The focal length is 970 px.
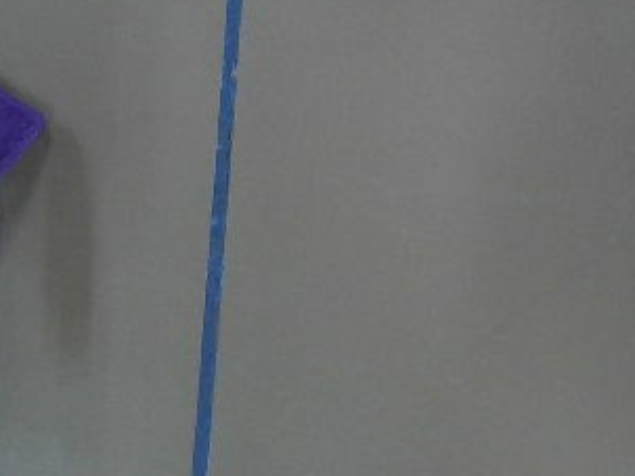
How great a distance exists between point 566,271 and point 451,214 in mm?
65

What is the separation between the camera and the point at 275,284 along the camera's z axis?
1.760 ft

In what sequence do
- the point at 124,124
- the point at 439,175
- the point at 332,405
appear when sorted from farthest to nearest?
the point at 124,124
the point at 332,405
the point at 439,175

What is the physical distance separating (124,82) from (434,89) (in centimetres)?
19.0

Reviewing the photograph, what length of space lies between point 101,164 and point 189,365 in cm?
12.8

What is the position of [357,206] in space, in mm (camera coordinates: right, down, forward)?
(21, -17, 512)

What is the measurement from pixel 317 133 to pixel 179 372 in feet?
0.518

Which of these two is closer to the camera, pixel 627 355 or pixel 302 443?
pixel 627 355

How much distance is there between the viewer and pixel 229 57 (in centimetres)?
54.1

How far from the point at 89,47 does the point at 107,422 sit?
0.714ft

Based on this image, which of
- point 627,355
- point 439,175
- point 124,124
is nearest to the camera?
point 627,355

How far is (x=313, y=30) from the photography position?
518mm

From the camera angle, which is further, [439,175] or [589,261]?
[439,175]

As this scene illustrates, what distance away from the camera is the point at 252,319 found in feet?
1.784

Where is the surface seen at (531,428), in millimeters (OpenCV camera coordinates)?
(105, 94, 478)

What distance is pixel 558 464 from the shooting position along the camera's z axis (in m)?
0.473

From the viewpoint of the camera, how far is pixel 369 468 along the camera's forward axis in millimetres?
518

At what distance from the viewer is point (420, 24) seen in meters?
0.491

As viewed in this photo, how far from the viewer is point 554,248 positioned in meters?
0.467

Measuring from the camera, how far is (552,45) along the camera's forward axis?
0.461 m

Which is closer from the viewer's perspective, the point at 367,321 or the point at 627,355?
the point at 627,355

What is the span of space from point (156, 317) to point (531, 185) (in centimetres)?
23.0

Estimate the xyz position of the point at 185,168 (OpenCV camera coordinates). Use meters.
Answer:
(-0.073, -0.039, 0.557)
